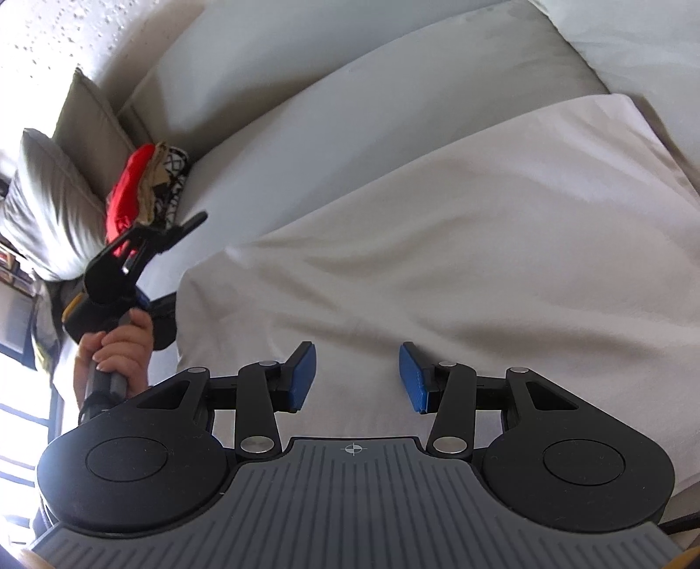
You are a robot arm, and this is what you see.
1. I'd like the distance from the camera to the point at (237, 273). I need it in cm.
Close to 23.4cm.
2. I'm trying to figure out if the point at (579, 513) or the point at (606, 93) is closer to the camera. Which?
Closer: the point at (579, 513)
3. Say whether the point at (106, 301) is located less than 40cm from the camera that shot this. (Y/N)
Y
4. Distance from the point at (579, 513) to the point at (237, 273) in cm?
The distance is about 24.2cm.
5. Compute the depth of the point at (246, 301) in camera coordinates. I need it in cm.
About 22.1cm from the camera.
6. What's the camera's distance to the point at (240, 101) in cm?
About 54.7cm from the camera.
7. How far from the camera would you say the point at (395, 369) is in cm?
15.5cm or so.
